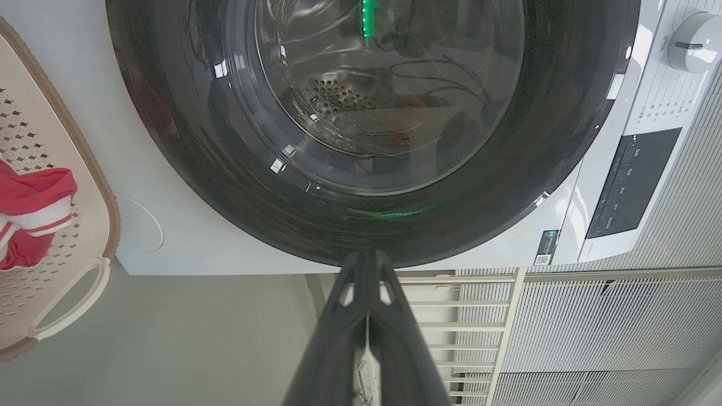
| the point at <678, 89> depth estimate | 14 in |
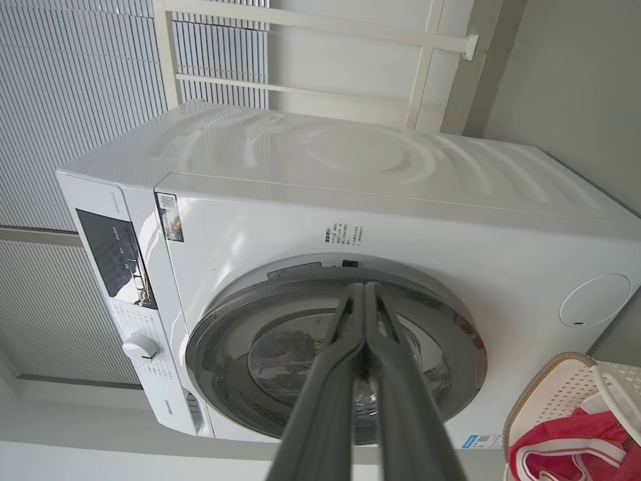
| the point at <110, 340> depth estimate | 75 in |
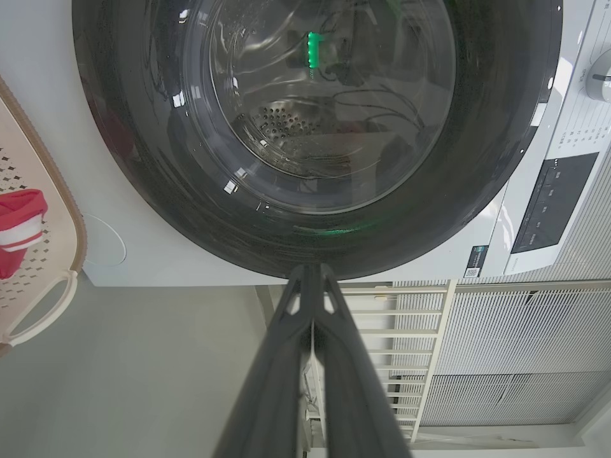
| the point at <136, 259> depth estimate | 19 in |
